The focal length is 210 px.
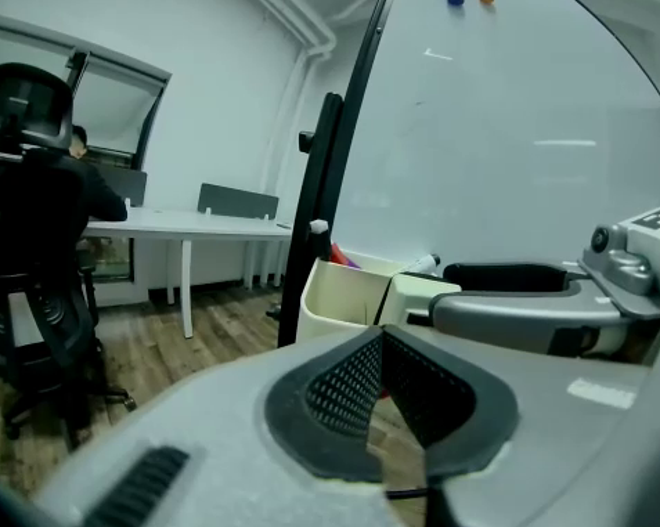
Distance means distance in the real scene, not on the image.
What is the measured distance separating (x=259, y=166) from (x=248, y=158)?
0.16 m

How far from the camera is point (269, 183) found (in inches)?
85.47

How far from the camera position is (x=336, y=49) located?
1699mm

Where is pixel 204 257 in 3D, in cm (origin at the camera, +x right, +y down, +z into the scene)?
(-116.9, -2.1, 187.7)

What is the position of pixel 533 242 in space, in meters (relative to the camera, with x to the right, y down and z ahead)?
(0.261, -0.017, 0.192)

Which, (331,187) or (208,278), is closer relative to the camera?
(331,187)

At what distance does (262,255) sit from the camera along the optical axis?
2.41 metres

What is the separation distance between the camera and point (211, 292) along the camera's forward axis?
2.01 m

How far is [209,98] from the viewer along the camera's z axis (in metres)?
1.33

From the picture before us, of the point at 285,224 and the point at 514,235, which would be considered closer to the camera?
the point at 514,235

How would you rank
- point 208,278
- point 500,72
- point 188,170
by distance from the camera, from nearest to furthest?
point 500,72 → point 188,170 → point 208,278

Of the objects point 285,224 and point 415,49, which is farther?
point 285,224

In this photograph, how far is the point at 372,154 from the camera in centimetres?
20.1

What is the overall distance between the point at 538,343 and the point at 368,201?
0.627ft

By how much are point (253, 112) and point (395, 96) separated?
2.12 metres

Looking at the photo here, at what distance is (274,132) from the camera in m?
1.94

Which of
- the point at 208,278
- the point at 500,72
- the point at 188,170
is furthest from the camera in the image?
the point at 208,278

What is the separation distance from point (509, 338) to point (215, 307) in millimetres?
2072

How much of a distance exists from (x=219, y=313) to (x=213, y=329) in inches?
9.47

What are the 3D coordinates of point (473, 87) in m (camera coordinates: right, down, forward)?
(0.167, -0.211, 0.157)

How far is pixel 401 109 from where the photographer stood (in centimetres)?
18.3

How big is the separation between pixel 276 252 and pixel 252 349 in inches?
50.41

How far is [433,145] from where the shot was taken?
0.611ft
